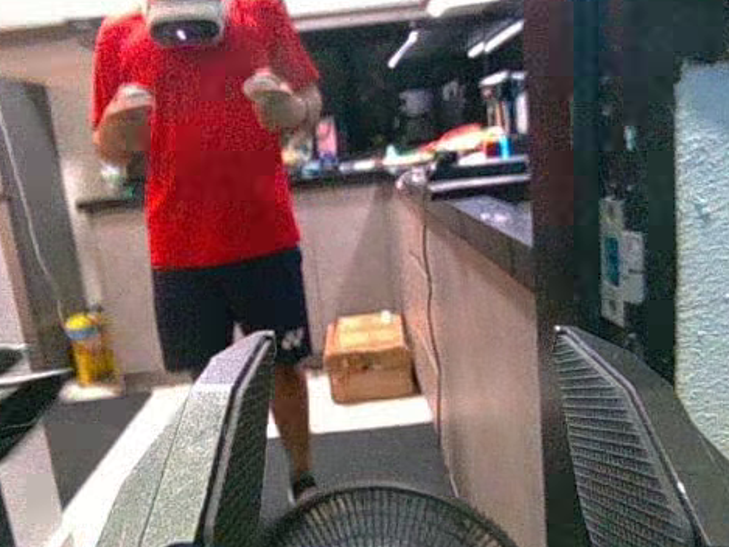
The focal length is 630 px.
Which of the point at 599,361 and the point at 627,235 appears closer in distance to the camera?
the point at 599,361

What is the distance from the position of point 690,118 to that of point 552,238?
10.9 centimetres

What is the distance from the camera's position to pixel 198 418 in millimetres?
83

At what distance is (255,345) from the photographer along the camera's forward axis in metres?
0.102

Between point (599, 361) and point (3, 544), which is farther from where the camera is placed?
point (3, 544)

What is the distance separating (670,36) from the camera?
28.5 centimetres

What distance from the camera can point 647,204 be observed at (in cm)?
30.5

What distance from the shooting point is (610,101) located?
1.011ft

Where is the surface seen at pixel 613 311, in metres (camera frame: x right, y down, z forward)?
(0.134, 0.020, 0.340)

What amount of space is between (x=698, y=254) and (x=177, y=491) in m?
0.312

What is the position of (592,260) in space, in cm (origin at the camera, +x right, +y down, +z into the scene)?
(12.5, -0.7, 34.3)

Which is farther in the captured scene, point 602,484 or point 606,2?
point 606,2

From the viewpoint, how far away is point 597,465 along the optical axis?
9.3 centimetres

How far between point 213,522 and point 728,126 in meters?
0.313

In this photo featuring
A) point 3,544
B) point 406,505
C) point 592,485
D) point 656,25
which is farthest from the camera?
point 3,544

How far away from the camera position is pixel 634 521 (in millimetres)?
80

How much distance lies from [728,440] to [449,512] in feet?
1.125

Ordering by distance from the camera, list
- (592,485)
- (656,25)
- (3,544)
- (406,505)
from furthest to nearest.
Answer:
(3,544)
(406,505)
(656,25)
(592,485)

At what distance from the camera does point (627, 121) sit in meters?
0.298

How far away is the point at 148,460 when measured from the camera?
7.6 cm

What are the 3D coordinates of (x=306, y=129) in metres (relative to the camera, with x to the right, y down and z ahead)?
(-0.118, -0.297, 1.295)

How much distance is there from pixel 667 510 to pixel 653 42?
26.9 cm
